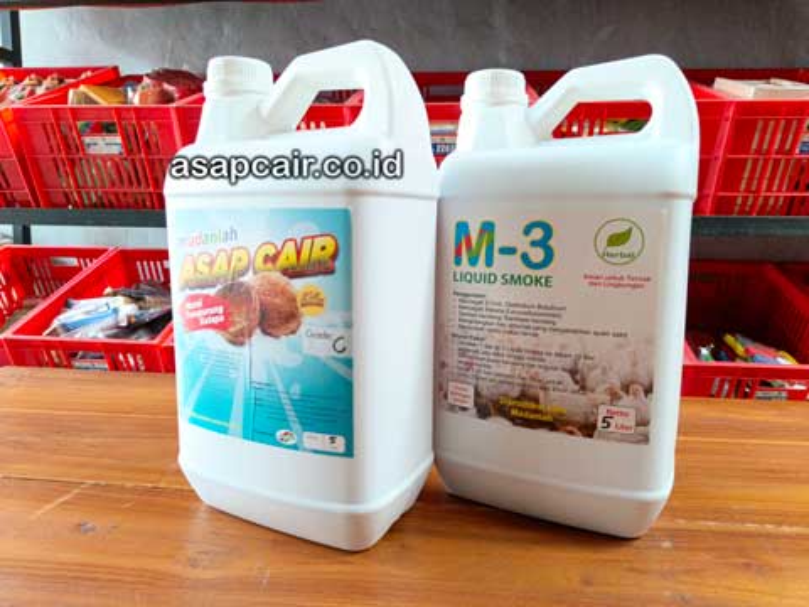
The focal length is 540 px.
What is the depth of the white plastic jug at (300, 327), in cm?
39.7
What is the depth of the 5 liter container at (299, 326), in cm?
39.7
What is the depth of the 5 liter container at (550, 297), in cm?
41.8
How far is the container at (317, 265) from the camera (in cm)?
39.7
